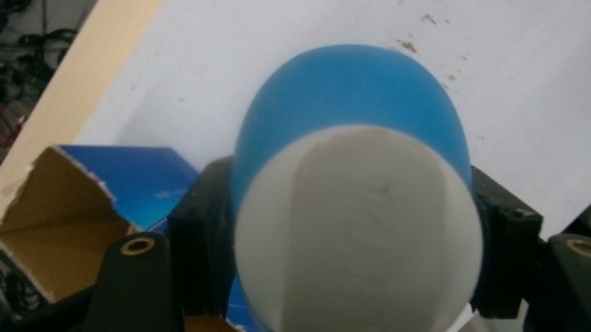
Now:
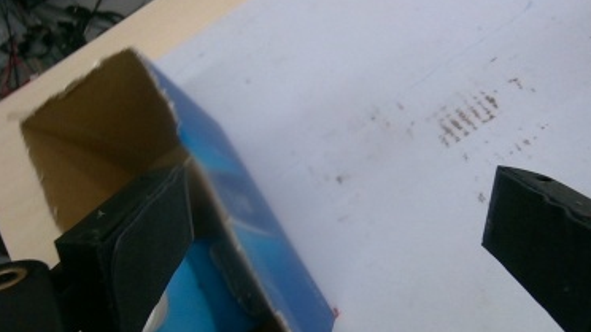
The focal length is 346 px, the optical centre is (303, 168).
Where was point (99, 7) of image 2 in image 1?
[47, 28]
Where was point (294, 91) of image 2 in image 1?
[225, 96]
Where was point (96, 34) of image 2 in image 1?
[56, 58]
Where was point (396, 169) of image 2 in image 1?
hidden
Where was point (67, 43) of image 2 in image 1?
[35, 76]
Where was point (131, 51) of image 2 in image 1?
[51, 149]
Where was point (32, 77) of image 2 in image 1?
[20, 121]
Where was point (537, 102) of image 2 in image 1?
[453, 33]
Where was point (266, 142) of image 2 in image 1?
[217, 151]
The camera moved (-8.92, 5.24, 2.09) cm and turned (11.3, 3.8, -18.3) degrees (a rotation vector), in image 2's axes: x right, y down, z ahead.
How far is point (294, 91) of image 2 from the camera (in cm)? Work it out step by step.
In image 1: (225, 96)
Lens distortion: small
Corrected for the turn = (225, 96) rotated by (-11.3, -3.8, 18.3) degrees = (219, 140)
Disparity in x = 219 - 294 = -75 px
Pixels from centre = 219 - 303 = -84 px
Depth = (focal length * move right - pixels from centre * move ahead) / disparity = (346 * (-8.92) - (-84) * 2.09) / (-75) = (-3086.32 - (-175.56)) / (-75) = -2910.76 / (-75) = 38.8 cm
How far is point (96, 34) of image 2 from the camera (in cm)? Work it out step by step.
In image 1: (56, 58)
Lens distortion: small
Corrected for the turn = (56, 58) rotated by (-11.3, -3.8, 18.3) degrees = (74, 52)
Disparity in x = 74 - 96 = -22 px
Pixels from centre = 74 - 303 = -229 px
Depth = (focal length * move right - pixels from centre * move ahead) / disparity = (346 * (-8.92) - (-229) * 2.09) / (-22) = (-3086.32 - (-478.61)) / (-22) = -2607.71 / (-22) = 118.5 cm
